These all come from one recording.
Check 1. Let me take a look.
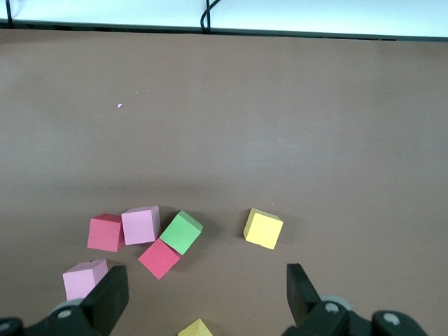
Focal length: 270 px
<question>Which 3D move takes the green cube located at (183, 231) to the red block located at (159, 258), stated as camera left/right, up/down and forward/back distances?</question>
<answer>Left 4.7 centimetres / down 5.4 centimetres / back 0.0 centimetres</answer>
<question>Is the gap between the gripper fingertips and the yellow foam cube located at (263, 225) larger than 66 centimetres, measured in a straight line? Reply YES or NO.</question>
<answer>NO</answer>
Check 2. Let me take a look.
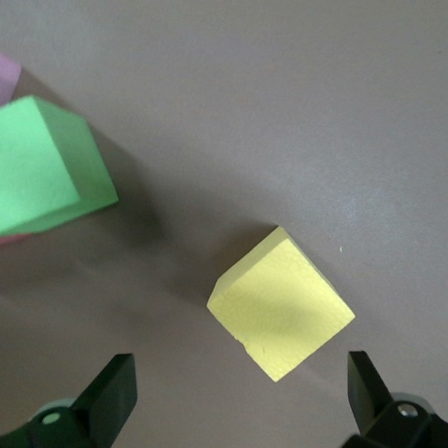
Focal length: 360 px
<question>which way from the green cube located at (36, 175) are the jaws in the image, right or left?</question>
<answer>Right</answer>
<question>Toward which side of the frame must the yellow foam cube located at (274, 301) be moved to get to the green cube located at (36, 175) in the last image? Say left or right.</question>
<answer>Left</answer>
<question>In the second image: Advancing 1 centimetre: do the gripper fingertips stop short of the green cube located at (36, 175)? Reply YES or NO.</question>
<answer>YES</answer>
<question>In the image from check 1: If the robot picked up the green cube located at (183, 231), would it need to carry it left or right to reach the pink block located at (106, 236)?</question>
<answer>Left</answer>
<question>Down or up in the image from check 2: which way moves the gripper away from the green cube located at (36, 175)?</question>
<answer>Down</answer>
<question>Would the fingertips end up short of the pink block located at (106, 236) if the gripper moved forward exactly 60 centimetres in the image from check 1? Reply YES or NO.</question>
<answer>NO</answer>
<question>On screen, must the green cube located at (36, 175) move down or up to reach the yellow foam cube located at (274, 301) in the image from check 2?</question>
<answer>Down</answer>
